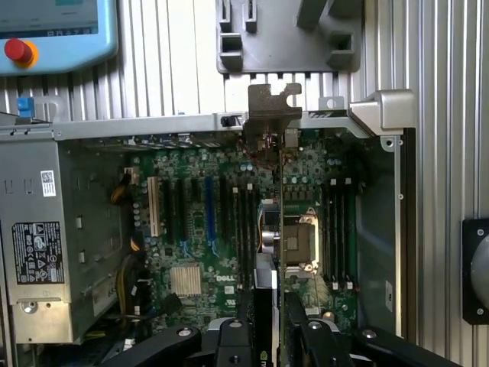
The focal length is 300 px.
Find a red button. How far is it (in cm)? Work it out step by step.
Pixel: (17, 50)
Edges: (14, 60), (23, 42)
Size in pixels = sqrt((23 - 14)^2 + (60 - 42)^2) = 20 px
True size: about 2.7 cm
Distance = focal length * true size / size in pixels = 300 * 2.7 / 20 = 40.5 cm
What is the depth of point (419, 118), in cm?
43.6
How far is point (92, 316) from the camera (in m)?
0.341
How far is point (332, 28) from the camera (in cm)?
42.6
